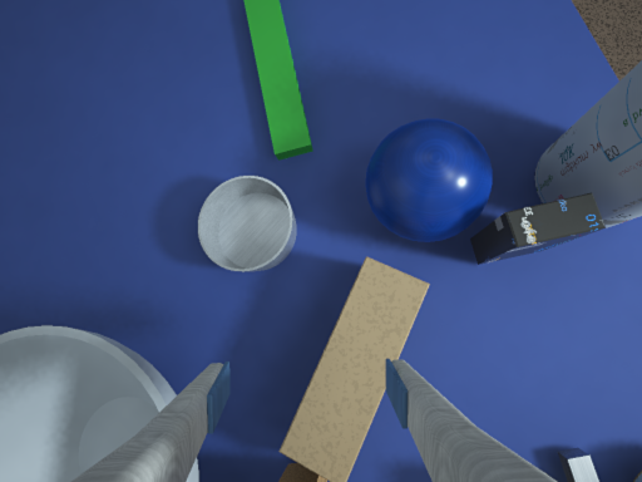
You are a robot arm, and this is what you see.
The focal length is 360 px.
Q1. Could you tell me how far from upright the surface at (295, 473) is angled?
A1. 0 deg.

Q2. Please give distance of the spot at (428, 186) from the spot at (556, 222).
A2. 63 millimetres.

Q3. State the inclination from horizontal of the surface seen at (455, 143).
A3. 23 deg.

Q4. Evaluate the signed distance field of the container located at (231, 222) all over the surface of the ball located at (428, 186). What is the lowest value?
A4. 50 millimetres.

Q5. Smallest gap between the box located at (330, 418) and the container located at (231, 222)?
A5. 52 millimetres.

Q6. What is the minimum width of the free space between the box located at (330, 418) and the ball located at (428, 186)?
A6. 21 millimetres.

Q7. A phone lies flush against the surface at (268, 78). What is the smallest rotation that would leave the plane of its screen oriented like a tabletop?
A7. 0 deg.

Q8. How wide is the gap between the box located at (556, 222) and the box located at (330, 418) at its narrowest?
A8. 41 millimetres.

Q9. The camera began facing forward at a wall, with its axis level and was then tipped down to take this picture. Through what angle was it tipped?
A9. 76 deg.

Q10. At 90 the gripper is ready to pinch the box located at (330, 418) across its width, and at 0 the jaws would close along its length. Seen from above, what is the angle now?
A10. 64 deg.

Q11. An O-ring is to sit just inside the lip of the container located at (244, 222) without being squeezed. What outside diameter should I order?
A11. 63 millimetres.

